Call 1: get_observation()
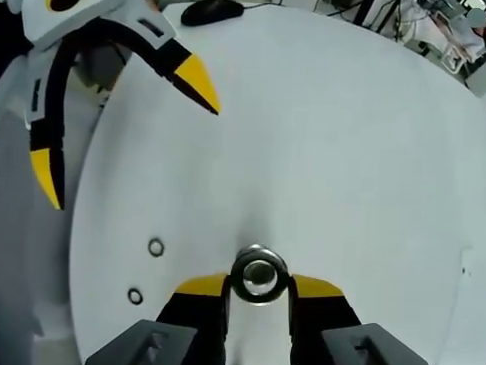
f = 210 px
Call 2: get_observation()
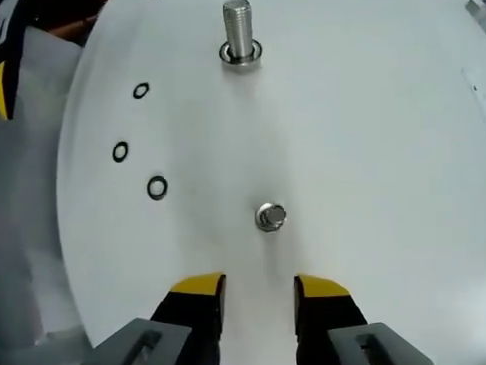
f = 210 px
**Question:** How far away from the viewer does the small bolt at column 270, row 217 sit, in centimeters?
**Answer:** 14.0 cm

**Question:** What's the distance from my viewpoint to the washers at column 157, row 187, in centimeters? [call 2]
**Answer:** 15.4 cm

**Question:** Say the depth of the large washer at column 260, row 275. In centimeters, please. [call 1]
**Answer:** 12.7 cm

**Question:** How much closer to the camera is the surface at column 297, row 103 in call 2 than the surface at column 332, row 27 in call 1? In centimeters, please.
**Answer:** 13.7 cm

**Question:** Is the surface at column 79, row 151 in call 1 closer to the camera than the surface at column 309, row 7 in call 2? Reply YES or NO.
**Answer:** NO

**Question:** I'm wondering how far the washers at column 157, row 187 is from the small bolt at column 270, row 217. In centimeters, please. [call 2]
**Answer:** 8.8 cm

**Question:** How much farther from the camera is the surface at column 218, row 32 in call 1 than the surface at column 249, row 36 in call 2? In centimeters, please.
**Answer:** 14.4 cm

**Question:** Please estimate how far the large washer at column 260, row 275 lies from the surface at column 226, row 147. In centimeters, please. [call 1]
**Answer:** 13.9 cm

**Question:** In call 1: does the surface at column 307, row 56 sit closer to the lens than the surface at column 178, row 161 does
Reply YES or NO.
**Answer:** NO

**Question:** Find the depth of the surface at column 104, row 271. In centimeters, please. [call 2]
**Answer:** 14.6 cm

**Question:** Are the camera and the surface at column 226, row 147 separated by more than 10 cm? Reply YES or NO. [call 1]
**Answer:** YES

